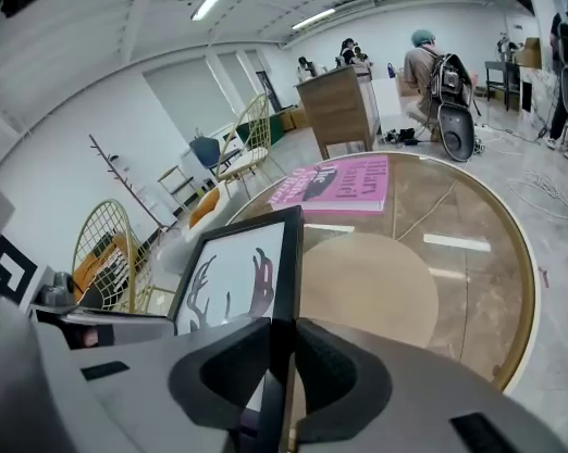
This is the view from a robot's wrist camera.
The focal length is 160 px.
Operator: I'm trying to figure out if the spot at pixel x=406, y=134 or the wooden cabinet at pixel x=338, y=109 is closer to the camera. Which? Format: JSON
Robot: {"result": "wooden cabinet at pixel x=338, y=109"}
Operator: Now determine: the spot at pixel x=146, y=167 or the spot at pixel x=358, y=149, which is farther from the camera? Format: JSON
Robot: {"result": "spot at pixel x=146, y=167"}
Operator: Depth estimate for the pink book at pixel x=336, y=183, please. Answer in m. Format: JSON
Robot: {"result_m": 0.3}
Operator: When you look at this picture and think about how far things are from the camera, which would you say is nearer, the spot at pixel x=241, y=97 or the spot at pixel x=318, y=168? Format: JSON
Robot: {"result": "spot at pixel x=318, y=168"}
